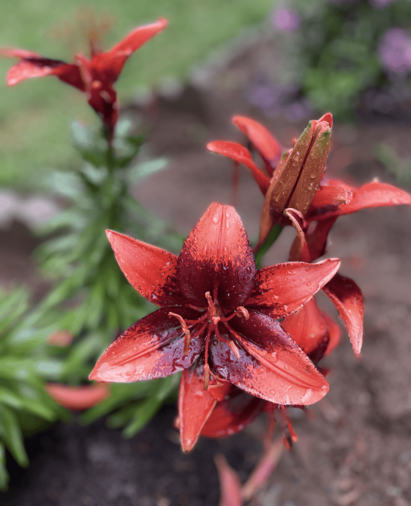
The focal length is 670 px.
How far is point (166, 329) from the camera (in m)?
0.381
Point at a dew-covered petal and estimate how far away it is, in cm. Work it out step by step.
Pixel: (268, 363)
Opposite edges: (213, 339), (323, 396)
Apparent size = √((323 − 213)² + (396 − 339)²) = 124 px
True size ≈ 6.8 cm
Distance = focal length × true size ÷ apparent size = 670 × 6.8 ÷ 124 = 36.7 cm
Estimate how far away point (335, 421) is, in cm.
66.9
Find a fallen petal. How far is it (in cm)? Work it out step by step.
Pixel: (78, 395)
Opposite edges: (47, 393), (109, 395)
Apparent size = √((109 − 47)² + (395 − 393)²) = 62 px
True size ≈ 5.9 cm
Distance = focal length × true size ÷ apparent size = 670 × 5.9 ÷ 62 = 63.8 cm
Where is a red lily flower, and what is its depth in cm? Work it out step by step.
Pixel: (215, 320)
Opposite edges: (122, 270), (324, 379)
Apparent size = √((324 − 122)² + (379 − 270)²) = 230 px
True size ≈ 12.9 cm
Distance = focal length × true size ÷ apparent size = 670 × 12.9 ÷ 230 = 37.6 cm
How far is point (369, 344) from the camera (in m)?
0.719
